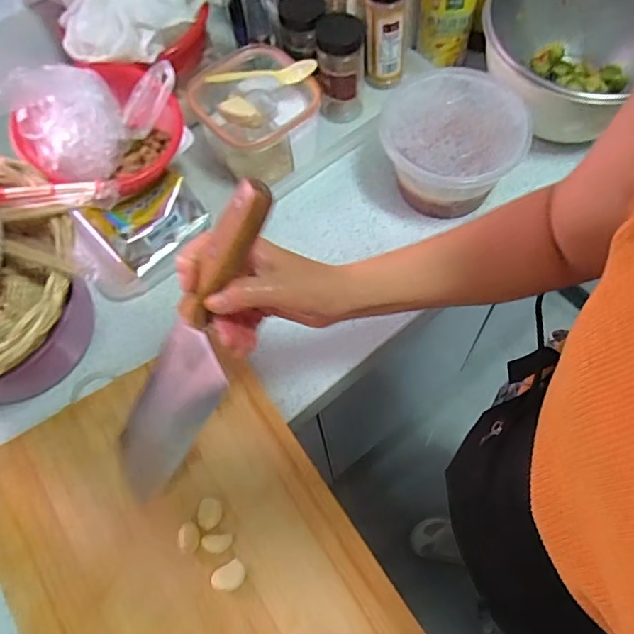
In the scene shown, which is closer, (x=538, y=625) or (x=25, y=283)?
(x=538, y=625)

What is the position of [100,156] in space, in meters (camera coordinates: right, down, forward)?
(-0.214, -0.152, 0.564)

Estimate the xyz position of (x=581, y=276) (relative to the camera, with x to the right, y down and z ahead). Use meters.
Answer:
(0.222, -0.029, 0.419)

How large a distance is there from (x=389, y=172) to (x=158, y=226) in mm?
303

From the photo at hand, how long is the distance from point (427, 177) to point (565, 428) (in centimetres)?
37.1

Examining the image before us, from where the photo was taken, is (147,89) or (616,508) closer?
(616,508)

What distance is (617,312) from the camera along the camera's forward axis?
0.261 metres

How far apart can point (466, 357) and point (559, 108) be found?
706mm

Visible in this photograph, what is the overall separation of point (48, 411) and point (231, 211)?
374 mm

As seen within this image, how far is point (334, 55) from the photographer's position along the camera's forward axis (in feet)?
2.243

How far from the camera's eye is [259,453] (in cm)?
52.4

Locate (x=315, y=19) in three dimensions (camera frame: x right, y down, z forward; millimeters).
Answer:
(3, -350, 692)

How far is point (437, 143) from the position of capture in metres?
0.611

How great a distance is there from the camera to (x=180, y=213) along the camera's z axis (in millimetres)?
626

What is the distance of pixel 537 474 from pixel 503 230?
197 millimetres

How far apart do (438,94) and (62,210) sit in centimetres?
43.5

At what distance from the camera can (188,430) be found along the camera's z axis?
1.771ft

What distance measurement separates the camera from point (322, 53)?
2.298 ft

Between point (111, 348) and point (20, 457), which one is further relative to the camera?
point (111, 348)

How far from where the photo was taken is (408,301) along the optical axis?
0.416 meters

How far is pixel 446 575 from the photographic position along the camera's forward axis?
1102 millimetres

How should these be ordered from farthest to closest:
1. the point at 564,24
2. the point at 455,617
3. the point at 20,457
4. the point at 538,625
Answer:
the point at 455,617 → the point at 564,24 → the point at 20,457 → the point at 538,625

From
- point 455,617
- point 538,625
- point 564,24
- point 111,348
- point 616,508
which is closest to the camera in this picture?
point 616,508
